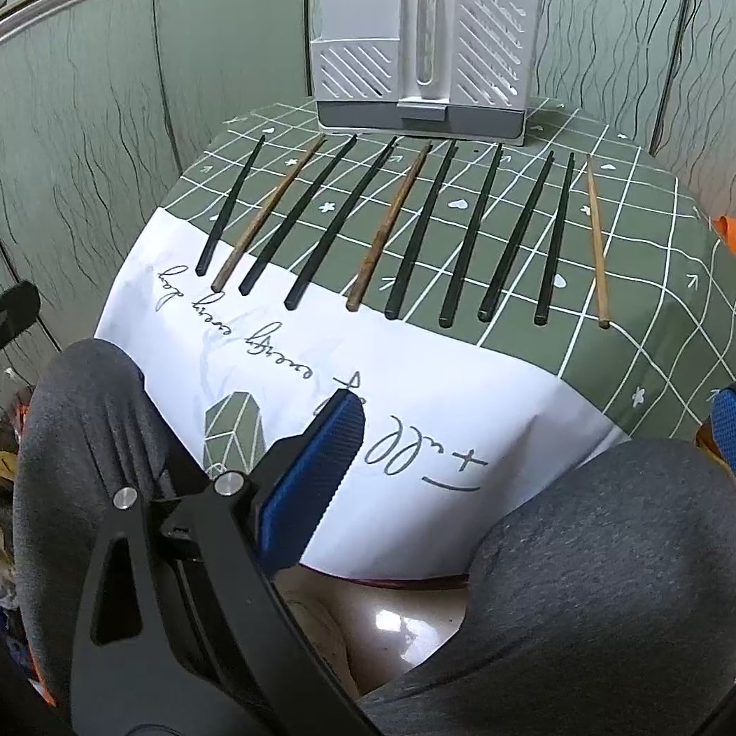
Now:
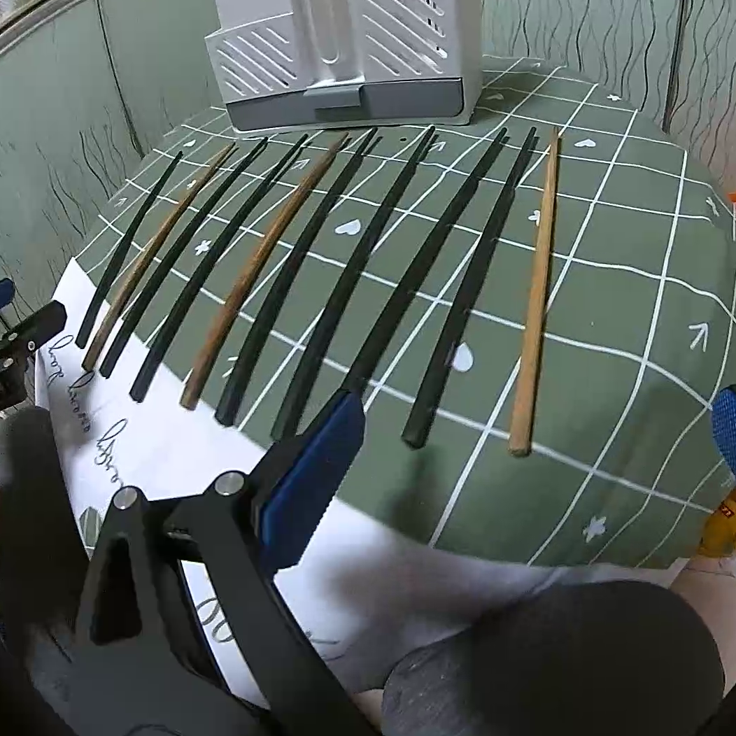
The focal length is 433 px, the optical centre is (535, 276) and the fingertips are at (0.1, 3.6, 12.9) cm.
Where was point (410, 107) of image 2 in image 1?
[481, 128]
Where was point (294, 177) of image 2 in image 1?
[394, 167]
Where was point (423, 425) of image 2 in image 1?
[545, 312]
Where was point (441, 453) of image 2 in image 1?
[558, 328]
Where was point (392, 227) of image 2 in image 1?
[491, 206]
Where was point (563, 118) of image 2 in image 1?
[589, 148]
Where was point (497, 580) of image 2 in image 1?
[585, 420]
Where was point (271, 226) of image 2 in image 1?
[394, 198]
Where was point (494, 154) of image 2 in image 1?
[548, 168]
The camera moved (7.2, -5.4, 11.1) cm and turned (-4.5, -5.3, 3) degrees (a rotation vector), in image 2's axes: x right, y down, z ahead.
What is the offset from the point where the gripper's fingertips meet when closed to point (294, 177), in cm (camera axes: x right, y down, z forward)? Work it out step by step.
In image 1: (394, 167)
Lens distortion: too large to triangulate
Depth by eye ≈ 27.0 cm
Right of the camera ≈ -17.3 cm
Down from the camera ≈ -7.1 cm
Offset = (right, down, depth) - fingertips = (-17.3, -7.1, 27.0) - (0.1, 3.6, 12.9) = (-17.4, -10.7, 14.1) cm
Between the fingers? no
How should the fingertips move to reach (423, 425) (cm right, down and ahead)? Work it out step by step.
In image 1: (545, 312)
Lens distortion: small
Corrected for the turn = (545, 312) rotated by (4.5, 5.3, -3) degrees = (586, 276)
Shift in x = 586 - 423 = 163 px
Pixels from centre = 586 - 535 = 51 px
Depth = (focal length * move right - pixels from centre * move ahead) / shift = (433 * 7.2 - 51 * 11.1) / 163 = (3117.6 - 566.1) / 163 = 2551.5 / 163 = 15.7 cm
Right of the camera ≈ -4.3 cm
Down from the camera ≈ 5.8 cm
Offset = (right, down, depth) - fingertips = (-4.3, 5.8, 15.7) - (0.1, 3.6, 12.9) = (-4.4, 2.2, 2.8) cm
Between the fingers? no
